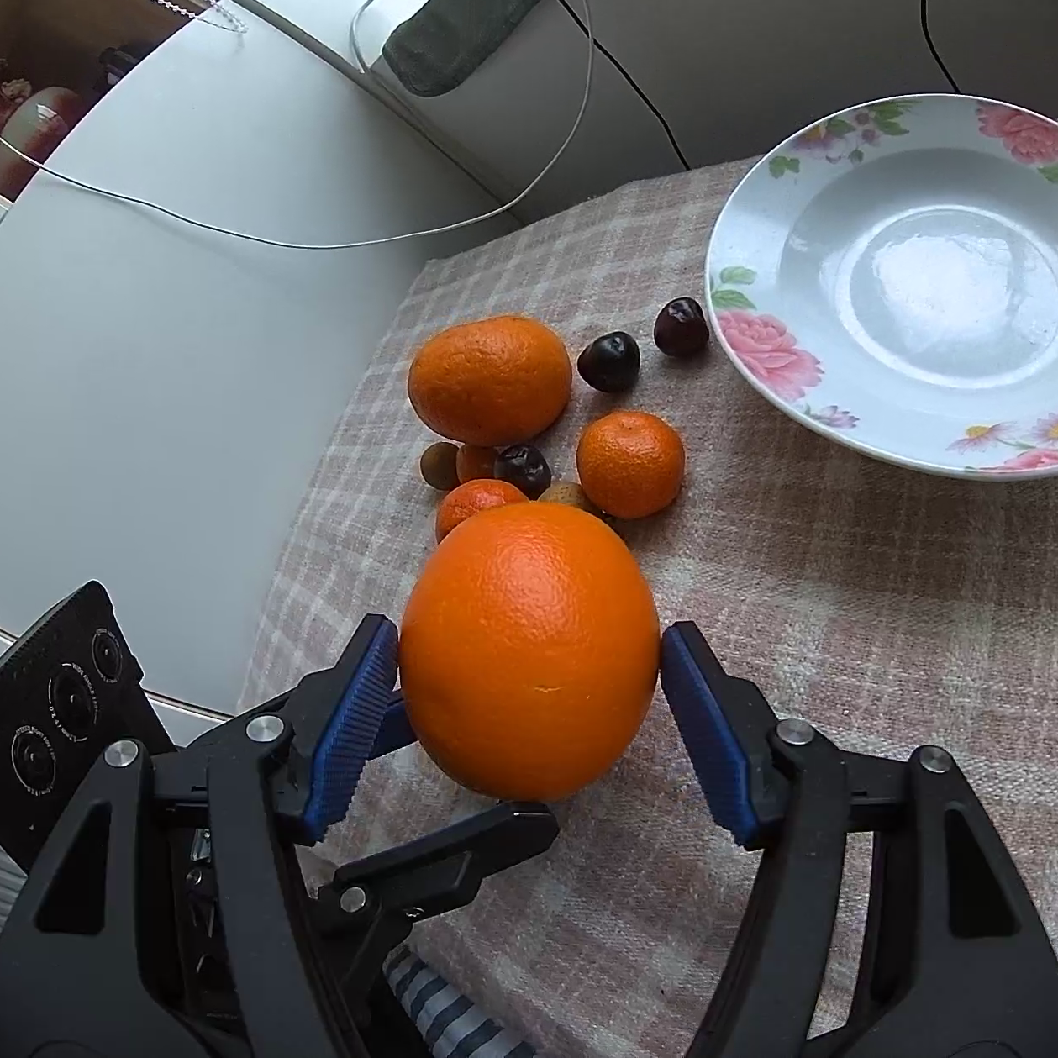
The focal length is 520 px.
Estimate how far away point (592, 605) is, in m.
0.105
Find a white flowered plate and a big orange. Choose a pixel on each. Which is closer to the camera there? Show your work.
White flowered plate: pixel (937, 278), depth ≈ 12.5 cm
Big orange: pixel (530, 623), depth ≈ 10.1 cm
Compare the depths: 10.1 < 12.5
Closer to the camera: big orange
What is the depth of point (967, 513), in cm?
10.4
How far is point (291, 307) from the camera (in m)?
0.404
